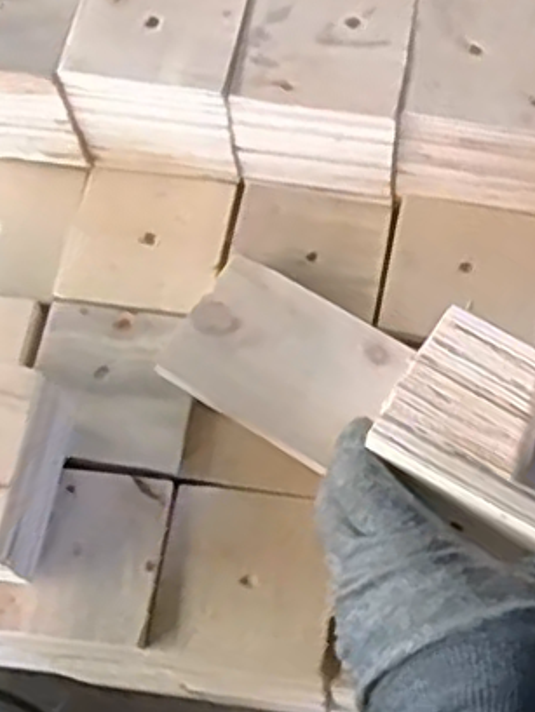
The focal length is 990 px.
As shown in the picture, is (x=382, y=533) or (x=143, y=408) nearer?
(x=382, y=533)

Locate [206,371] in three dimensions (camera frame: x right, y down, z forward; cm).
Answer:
(-3.3, 0.9, 54.8)

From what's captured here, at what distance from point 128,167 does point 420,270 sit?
0.189 m

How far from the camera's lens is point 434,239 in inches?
23.09

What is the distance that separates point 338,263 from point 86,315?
0.490ft

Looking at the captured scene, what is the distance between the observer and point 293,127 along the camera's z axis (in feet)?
1.815

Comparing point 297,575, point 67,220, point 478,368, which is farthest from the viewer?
point 67,220

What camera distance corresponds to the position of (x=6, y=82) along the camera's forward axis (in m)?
0.561

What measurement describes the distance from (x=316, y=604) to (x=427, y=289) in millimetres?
191

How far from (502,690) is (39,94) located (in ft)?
1.300

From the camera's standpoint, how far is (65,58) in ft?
1.800

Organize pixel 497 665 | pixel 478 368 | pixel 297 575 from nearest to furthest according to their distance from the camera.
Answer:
1. pixel 497 665
2. pixel 478 368
3. pixel 297 575

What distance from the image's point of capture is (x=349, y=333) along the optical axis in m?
0.548

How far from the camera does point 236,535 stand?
532 mm

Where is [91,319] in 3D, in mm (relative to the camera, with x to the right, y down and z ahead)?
(-100, -20, 582)

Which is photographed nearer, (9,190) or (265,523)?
(265,523)

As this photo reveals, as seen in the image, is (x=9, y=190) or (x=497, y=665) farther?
(x=9, y=190)

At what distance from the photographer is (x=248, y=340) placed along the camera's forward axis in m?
0.552

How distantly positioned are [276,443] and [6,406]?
0.141m

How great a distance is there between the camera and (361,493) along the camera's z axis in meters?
0.421

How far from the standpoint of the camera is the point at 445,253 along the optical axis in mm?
582

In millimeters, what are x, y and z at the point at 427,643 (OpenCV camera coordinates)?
(64, 115, 388)

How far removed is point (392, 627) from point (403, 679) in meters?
0.022
